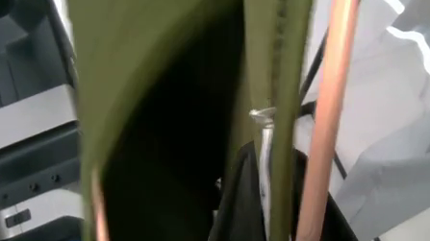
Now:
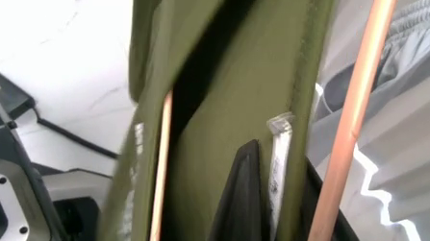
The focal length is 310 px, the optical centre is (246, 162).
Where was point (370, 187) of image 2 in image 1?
out of view
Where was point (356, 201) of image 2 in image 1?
out of view
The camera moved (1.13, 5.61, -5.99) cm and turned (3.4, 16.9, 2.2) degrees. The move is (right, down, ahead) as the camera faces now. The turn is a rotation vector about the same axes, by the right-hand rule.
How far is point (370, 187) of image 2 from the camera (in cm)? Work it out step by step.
Match in image 1: out of view, so can't triangulate
Depth by eye ≈ 149.9 cm
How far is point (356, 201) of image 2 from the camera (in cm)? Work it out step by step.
Match in image 1: out of view, so can't triangulate
Depth by eye ≈ 144.6 cm
